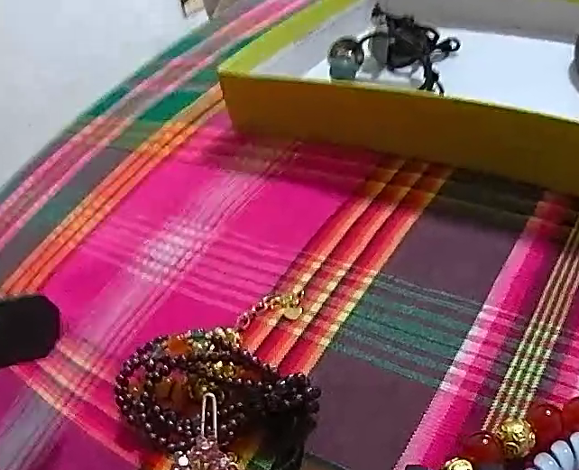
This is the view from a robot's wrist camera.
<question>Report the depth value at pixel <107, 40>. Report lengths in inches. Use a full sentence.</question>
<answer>The distance between the lens and pixel <107, 40> is 55.7 in.</answer>
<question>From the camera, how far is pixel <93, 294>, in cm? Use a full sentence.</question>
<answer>Pixel <93, 294> appears at a camera distance of 21.7 cm.</answer>
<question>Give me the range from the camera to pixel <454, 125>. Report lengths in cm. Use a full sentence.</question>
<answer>Pixel <454, 125> sits 19.1 cm from the camera.</answer>
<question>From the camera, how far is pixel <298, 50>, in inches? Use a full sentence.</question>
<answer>Relative to the camera, pixel <298, 50> sits at a depth of 11.7 in.</answer>
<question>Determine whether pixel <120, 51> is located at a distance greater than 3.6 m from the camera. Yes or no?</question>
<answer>no</answer>
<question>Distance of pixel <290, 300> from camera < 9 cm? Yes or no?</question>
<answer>no</answer>
